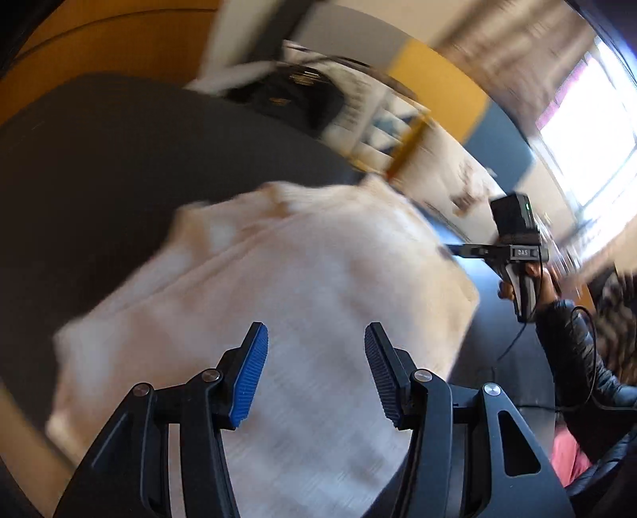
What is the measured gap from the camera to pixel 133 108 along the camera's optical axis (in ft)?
0.84

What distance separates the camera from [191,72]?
31.66 inches

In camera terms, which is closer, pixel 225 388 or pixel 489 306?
pixel 225 388

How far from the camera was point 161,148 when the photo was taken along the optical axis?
0.776 feet

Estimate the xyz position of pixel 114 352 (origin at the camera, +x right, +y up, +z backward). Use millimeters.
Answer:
(-118, -51, -101)

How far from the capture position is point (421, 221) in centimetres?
31.0

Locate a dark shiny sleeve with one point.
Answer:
(577, 359)

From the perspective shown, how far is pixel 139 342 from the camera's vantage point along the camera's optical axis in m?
0.11

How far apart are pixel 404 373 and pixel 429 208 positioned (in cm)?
80.9

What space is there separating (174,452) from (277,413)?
0.210 ft

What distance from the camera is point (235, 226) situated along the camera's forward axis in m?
0.20

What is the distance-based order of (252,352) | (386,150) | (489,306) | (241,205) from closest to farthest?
(252,352), (241,205), (489,306), (386,150)

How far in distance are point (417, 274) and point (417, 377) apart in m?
0.18

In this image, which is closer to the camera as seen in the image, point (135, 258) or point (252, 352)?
point (252, 352)

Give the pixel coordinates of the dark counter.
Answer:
(100, 179)

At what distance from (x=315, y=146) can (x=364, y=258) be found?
0.812ft

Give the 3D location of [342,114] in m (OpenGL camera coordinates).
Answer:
(0.081, 0.446, -0.628)

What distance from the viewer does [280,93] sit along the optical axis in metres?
0.57

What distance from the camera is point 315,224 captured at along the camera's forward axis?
0.22 metres
